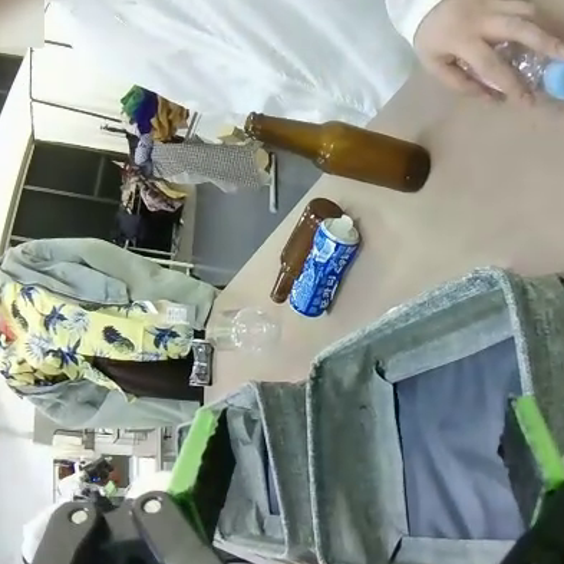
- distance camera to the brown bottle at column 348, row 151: 49.1 centimetres
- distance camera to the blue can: 61.7 centimetres
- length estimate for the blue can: 13.8 centimetres
